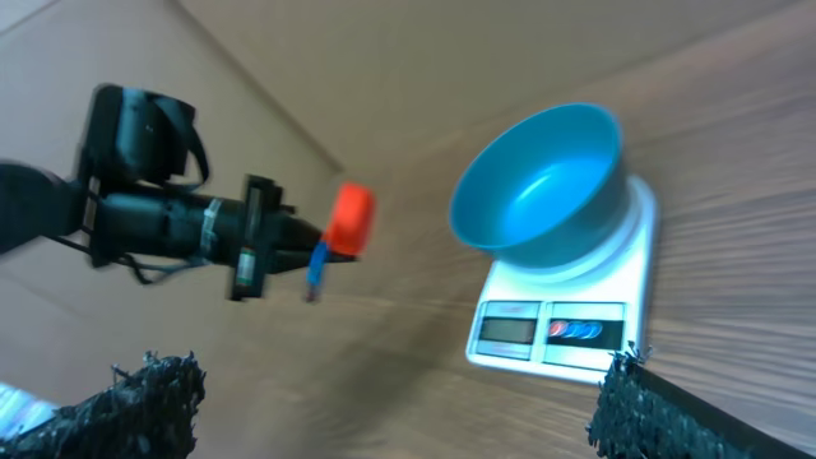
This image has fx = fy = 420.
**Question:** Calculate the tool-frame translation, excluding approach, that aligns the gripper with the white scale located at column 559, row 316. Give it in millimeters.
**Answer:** right: 130 mm, down: 144 mm

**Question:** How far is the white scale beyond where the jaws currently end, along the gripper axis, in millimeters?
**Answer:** 218 mm

